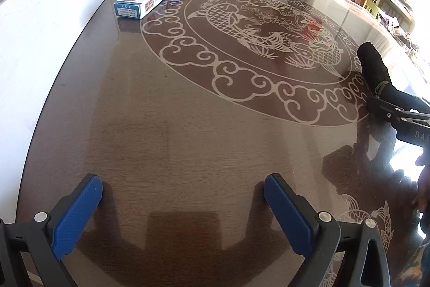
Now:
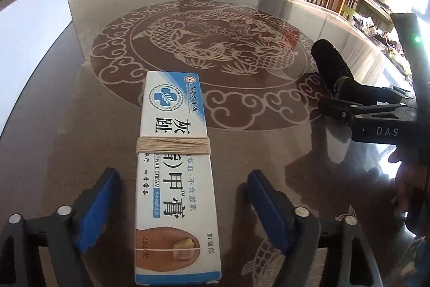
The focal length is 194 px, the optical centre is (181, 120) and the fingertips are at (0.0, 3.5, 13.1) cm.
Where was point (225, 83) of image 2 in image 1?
[291, 75]
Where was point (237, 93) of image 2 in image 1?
[302, 86]
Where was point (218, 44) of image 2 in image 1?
[276, 33]
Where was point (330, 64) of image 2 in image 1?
[374, 67]
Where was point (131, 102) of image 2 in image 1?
[205, 88]
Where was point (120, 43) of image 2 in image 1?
[175, 21]
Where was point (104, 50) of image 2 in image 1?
[158, 28]
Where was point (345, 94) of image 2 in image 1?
[385, 97]
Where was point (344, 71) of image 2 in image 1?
[385, 76]
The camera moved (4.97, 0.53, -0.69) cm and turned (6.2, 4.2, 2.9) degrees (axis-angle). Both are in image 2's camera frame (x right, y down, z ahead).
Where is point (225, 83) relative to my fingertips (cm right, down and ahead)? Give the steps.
Match in image 1: (291, 75)
Lens distortion: too large to triangulate
Estimated depth ≈ 18.0 cm
Right of the camera ≈ 4.2 cm
Down from the camera ≈ -3.6 cm
From the fingertips = (right, down, depth) − fingertips = (4.2, -3.6, 18.0) − (0.0, 3.5, 13.1) = (4.2, -7.1, 4.9) cm
Is that point where the fingertips would close? no
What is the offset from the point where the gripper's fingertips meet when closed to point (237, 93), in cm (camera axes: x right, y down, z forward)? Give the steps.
Match in image 1: (302, 86)
Lens distortion: too large to triangulate
Estimated depth ≈ 17.2 cm
Right of the camera ≈ 5.2 cm
Down from the camera ≈ -2.5 cm
From the fingertips = (right, down, depth) − fingertips = (5.2, -2.5, 17.2) − (0.0, 3.5, 13.1) = (5.2, -6.0, 4.1) cm
Is that point where the fingertips would close? no
